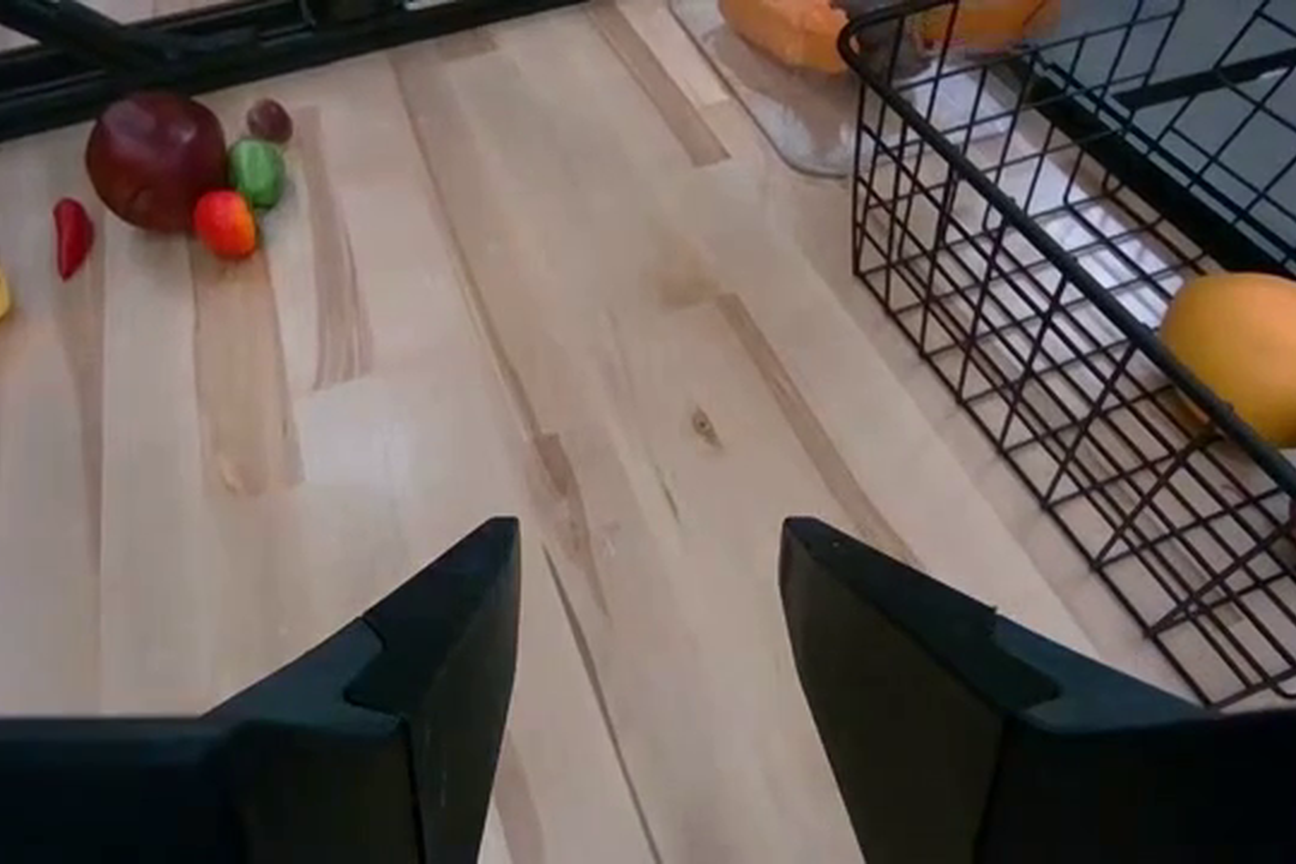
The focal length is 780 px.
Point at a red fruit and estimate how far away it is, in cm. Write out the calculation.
Location: (154, 157)
Edge pixels: (113, 212), (198, 104)
Apparent span = √((198 − 113)² + (212 − 104)²) = 137 px
Real span ≈ 7.3 cm
Depth = focal length × real span ÷ apparent span = 780 × 7.3 ÷ 137 = 41.6 cm
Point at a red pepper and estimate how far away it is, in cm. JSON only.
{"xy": [75, 226], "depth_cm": 42.7}
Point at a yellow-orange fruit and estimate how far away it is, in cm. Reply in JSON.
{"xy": [1258, 334], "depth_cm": 29.2}
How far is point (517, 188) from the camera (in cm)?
44.2
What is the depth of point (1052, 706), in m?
0.060
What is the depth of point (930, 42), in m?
0.442
